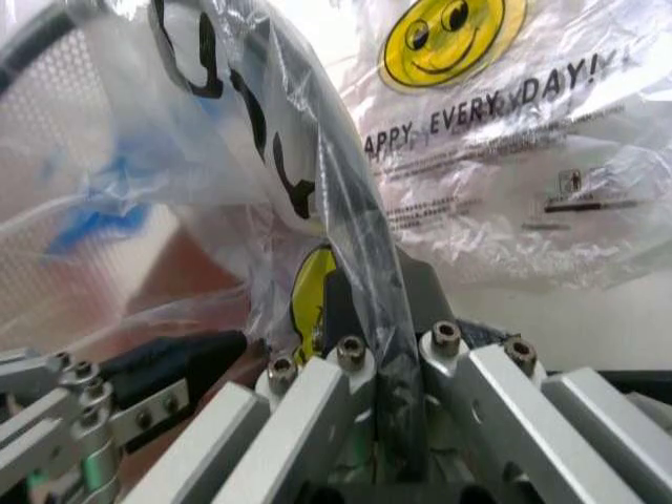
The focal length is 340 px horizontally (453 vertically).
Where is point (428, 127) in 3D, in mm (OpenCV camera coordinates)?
(93, -92, 329)

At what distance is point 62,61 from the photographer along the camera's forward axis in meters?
0.13

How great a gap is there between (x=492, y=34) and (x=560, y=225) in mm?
130

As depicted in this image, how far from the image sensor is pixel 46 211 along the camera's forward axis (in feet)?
0.54

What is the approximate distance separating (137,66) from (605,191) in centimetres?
30.1

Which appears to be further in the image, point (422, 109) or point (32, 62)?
point (422, 109)

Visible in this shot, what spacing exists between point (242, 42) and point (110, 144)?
95 mm

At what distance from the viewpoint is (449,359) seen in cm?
8.8

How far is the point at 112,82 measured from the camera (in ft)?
0.43

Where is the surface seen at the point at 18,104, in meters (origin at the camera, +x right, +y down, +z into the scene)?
(-0.127, -0.045, 0.136)

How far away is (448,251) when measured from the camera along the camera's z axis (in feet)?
1.12

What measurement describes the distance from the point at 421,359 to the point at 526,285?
0.27 m

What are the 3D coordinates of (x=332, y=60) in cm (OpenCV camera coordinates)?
(-0.1, -15.2, 35.6)

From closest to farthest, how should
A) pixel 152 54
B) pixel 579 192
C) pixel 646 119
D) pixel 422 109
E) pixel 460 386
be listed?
pixel 460 386 < pixel 152 54 < pixel 646 119 < pixel 579 192 < pixel 422 109

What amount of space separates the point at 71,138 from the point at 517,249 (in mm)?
324

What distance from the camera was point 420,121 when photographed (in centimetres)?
33.2

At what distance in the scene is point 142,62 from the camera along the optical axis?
0.12 metres

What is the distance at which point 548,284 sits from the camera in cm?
29.4

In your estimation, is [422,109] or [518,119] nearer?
[518,119]

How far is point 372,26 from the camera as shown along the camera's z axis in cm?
33.1

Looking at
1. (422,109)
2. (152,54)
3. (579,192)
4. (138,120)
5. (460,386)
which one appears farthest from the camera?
(422,109)

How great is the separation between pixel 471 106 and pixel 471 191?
2.27 inches
